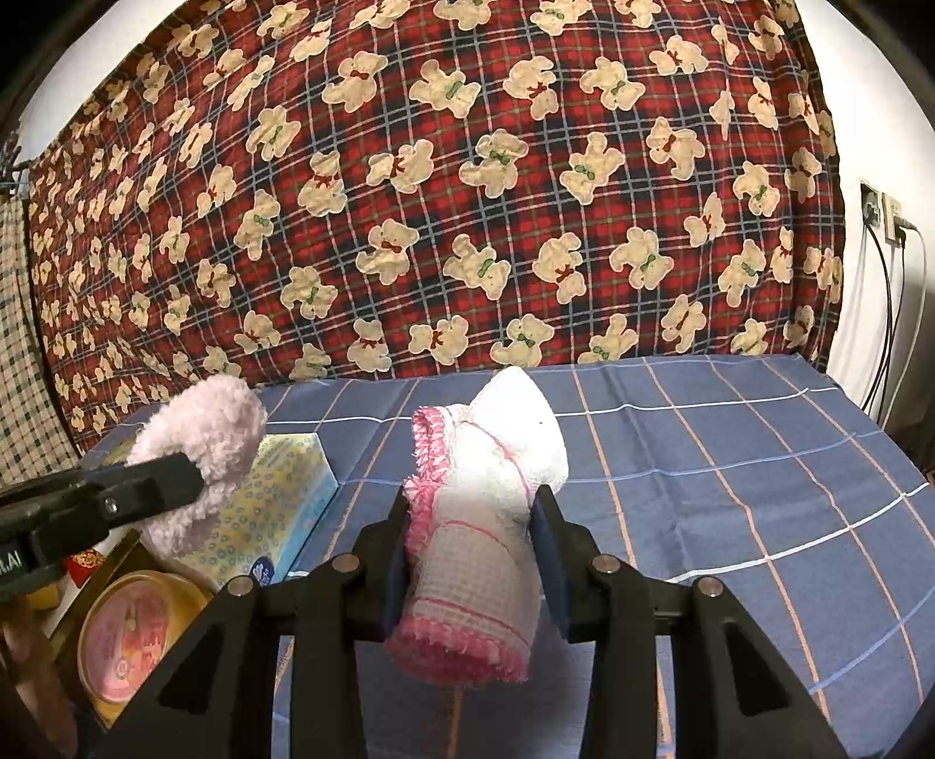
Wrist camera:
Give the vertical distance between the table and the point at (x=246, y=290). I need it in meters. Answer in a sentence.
The point at (x=246, y=290) is 0.147 m above the table.
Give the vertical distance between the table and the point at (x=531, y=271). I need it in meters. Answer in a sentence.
Relative to the table, the height of the point at (x=531, y=271) is 0.109 m.
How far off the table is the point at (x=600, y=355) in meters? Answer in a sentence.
Relative to the table, the height of the point at (x=600, y=355) is 0.000 m.
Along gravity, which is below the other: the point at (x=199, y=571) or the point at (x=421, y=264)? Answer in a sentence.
The one that's lower is the point at (x=199, y=571).
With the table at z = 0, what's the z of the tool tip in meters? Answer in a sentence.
The tool tip's height over the table is 0.076 m.
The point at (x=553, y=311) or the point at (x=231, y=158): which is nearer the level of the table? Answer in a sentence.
Of the point at (x=553, y=311) and the point at (x=231, y=158), the point at (x=553, y=311) is lower.
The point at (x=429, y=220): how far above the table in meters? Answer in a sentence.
The point at (x=429, y=220) is 0.178 m above the table.
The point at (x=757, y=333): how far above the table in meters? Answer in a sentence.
Relative to the table, the height of the point at (x=757, y=333) is 0.032 m.
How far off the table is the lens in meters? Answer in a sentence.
The lens's height over the table is 0.169 m.
